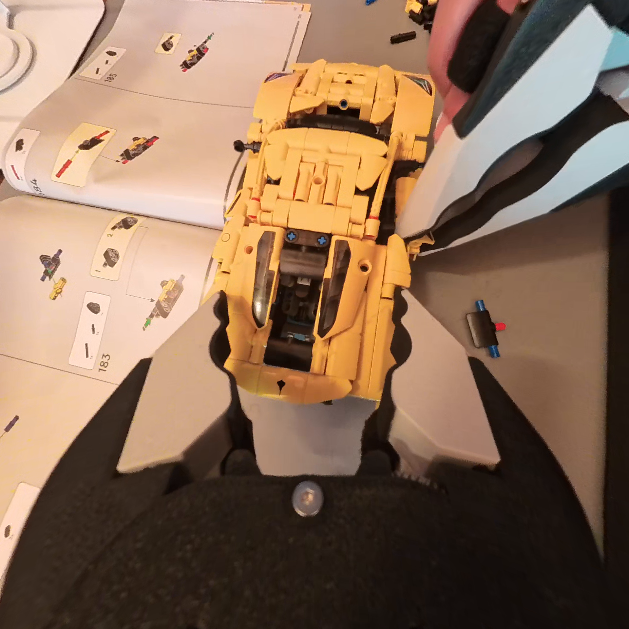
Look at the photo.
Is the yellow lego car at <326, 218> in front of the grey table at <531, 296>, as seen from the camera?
yes
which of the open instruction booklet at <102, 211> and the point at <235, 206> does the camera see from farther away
the open instruction booklet at <102, 211>
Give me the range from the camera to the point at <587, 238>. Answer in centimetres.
approx. 19.5 cm
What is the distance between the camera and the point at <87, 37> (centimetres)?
approx. 26.8 cm
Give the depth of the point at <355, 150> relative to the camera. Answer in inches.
approx. 5.6 in
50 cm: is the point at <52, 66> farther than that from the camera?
no
